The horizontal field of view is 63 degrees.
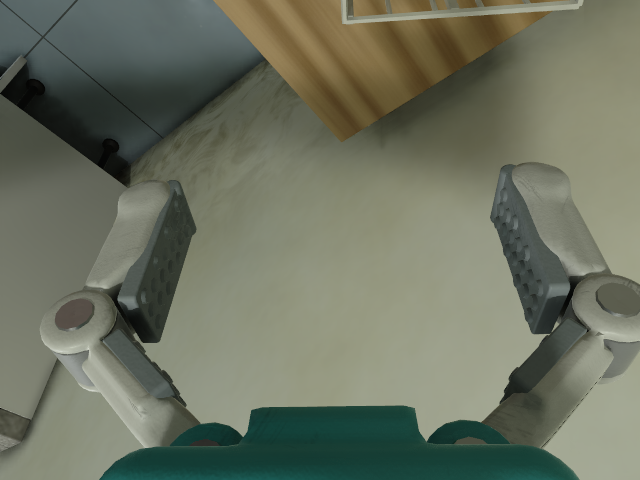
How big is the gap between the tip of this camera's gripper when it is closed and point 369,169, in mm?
565

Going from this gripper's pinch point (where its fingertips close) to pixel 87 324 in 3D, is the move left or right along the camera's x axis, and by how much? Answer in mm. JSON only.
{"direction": "left", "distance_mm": 44}

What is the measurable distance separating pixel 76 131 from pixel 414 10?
3.672 feet

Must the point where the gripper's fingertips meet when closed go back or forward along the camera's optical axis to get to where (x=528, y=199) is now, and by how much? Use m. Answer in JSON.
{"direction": "back", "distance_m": 0.017}

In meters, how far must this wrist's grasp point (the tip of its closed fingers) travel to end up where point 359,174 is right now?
0.571

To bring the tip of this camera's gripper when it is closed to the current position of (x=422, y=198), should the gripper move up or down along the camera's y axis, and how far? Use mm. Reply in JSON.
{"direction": "up", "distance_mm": 36}

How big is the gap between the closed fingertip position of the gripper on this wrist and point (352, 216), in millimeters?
522

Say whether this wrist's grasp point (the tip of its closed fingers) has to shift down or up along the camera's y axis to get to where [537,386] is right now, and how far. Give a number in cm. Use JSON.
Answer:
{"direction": "down", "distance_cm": 3.2}

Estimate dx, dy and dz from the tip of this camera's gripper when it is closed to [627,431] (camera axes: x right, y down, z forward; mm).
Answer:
(189, 130, 205)

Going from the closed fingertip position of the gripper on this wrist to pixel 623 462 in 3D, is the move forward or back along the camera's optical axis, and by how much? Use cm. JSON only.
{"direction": "forward", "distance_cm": 19.7}

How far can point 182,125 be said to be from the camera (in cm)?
133.7

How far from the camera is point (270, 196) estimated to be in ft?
2.648

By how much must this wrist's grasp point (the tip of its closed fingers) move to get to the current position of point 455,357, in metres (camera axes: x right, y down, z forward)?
(0.109, 0.109, 0.314)

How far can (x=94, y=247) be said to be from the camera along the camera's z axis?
1.152 m

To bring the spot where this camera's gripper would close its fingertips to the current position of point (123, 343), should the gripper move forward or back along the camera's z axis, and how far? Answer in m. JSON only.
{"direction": "back", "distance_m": 0.033}

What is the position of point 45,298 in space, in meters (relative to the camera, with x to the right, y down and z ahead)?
(-0.534, 0.114, 1.008)

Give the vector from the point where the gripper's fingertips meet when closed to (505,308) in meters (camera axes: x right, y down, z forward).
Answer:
(0.150, 0.067, 0.310)

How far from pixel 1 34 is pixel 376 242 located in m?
1.100

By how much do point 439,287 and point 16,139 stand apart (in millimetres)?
1017

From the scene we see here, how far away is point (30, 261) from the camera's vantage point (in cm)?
101.6
